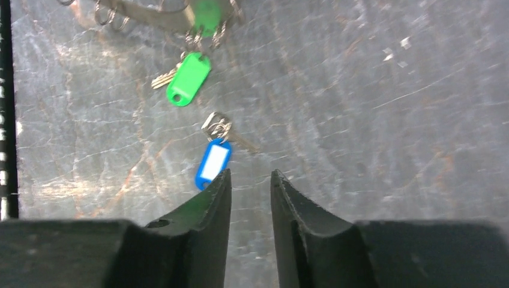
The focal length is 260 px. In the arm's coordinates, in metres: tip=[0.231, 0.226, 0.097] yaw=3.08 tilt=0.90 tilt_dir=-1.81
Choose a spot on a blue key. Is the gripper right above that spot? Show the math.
Blue key: at (218, 153)
Spot straight below the gripper: (231, 162)
Offset right in the picture ~ -0.013 m
Offset up in the picture ~ 0.008 m
Picture right, in the arm's axes = (cos(yaw), sin(yaw)) = (cos(3.08), sin(3.08)) = (-0.998, 0.062)
Picture up, in the arm's axes = (-sin(yaw), cos(yaw)) = (-0.062, -0.998)
Move = offset right * picture right + offset up * picture up = -0.013 * (-0.998, 0.062) + 0.008 * (-0.062, -0.998) = (0.012, -0.009) m
Target = tip + move = (0.231, 0.226) + (0.012, -0.009) = (0.243, 0.217) m
Length of the move = sqrt(0.012**2 + (-0.009)**2) = 0.015 m
Lined up (within 0.02 m)? 0.015 < 0.02, so yes
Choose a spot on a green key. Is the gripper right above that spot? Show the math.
Green key: at (193, 70)
Spot straight below the gripper: (231, 162)
Offset right in the picture ~ -0.033 m
Offset up in the picture ~ 0.079 m
Picture right, in the arm's axes = (cos(yaw), sin(yaw)) = (cos(3.08), sin(3.08)) = (-0.998, 0.062)
Picture up, in the arm's axes = (-sin(yaw), cos(yaw)) = (-0.062, -0.998)
Move = offset right * picture right + offset up * picture up = -0.033 * (-0.998, 0.062) + 0.079 * (-0.062, -0.998) = (0.028, -0.081) m
Target = tip + move = (0.231, 0.226) + (0.028, -0.081) = (0.259, 0.145) m
Length of the move = sqrt(0.028**2 + (-0.081)**2) = 0.086 m
Lined up (within 0.02 m)? 0.086 >= 0.02, so no
